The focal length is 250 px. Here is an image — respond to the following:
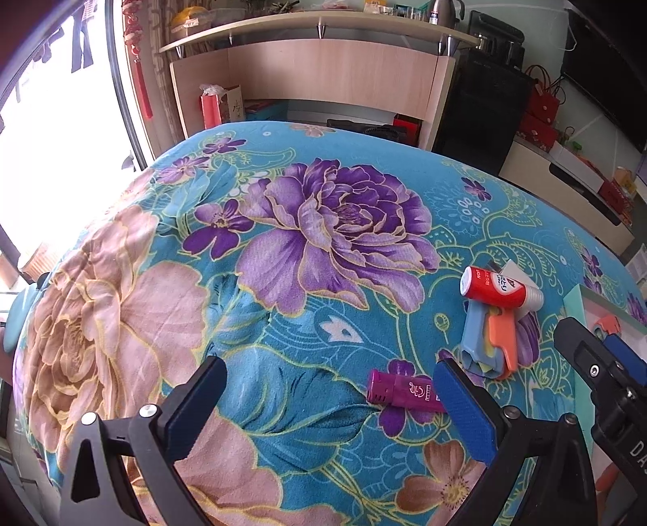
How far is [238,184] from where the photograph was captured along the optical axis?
24.6 cm

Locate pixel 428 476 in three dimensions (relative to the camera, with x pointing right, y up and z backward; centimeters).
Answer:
(6.0, -11.4, -10.7)

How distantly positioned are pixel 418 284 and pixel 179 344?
18.3 centimetres

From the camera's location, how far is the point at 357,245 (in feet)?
0.677

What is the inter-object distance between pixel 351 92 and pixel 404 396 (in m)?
1.419

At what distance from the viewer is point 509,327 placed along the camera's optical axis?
14.9 cm

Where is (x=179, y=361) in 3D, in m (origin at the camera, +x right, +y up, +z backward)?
(-0.099, -0.051, -0.139)

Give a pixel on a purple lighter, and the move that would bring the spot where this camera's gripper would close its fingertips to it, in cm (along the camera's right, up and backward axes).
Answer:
(404, 391), offset (4.4, -2.6, 0.2)

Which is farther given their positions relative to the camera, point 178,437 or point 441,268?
point 441,268

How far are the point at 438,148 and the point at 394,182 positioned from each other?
3.560ft

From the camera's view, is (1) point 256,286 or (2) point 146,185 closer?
(1) point 256,286

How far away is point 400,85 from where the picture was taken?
91.3 cm

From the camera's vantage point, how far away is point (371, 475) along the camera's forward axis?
0.108 metres

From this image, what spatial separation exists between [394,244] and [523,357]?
154mm

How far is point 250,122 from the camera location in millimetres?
361

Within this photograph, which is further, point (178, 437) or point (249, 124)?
point (249, 124)

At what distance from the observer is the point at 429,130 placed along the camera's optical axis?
76.6 centimetres

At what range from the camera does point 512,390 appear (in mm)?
138
